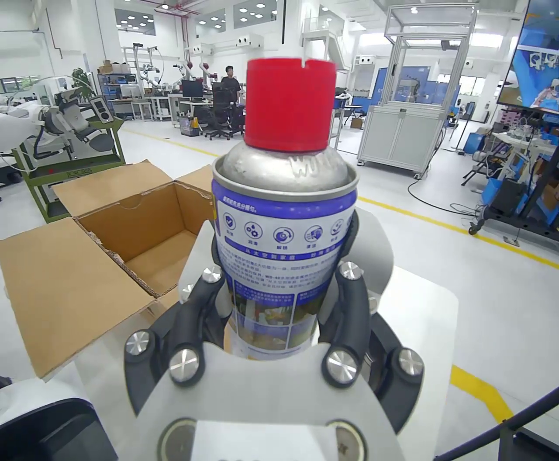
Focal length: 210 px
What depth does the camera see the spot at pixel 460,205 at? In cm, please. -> 223.9 centimetres
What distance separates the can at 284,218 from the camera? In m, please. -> 0.069 metres
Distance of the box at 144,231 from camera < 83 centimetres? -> Yes
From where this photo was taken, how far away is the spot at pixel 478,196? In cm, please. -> 247.5 centimetres
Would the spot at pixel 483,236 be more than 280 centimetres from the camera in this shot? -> No
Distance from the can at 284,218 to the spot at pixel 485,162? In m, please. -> 4.089 metres
